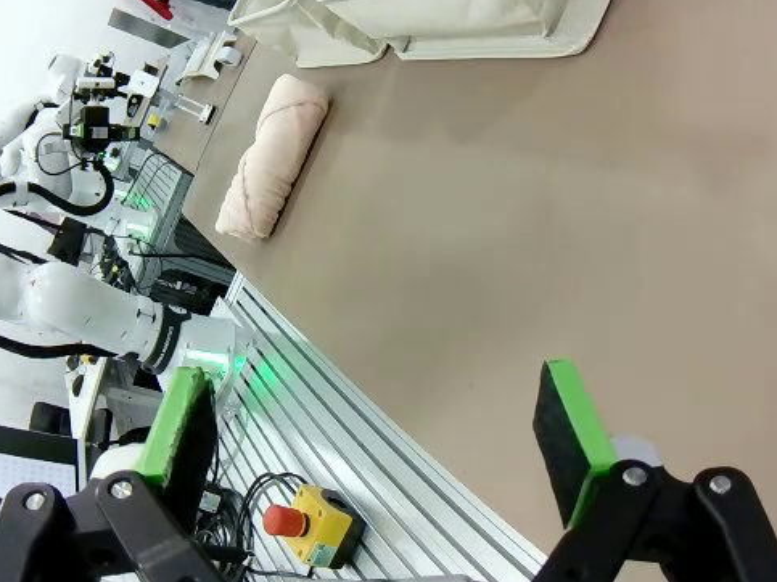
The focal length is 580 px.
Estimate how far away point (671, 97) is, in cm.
33.1
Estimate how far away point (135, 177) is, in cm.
251.9
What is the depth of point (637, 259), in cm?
31.7
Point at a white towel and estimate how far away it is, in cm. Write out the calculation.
Position in the image: (293, 111)
Opposite edges: (237, 236), (306, 84)
Span in the image = sqrt((306 - 237)^2 + (236 - 84)^2) = 167 px
Actual span ≈ 20.9 cm
Distance from the camera = focal length * actual span / span in the image = 580 * 20.9 / 167 = 72.6 cm
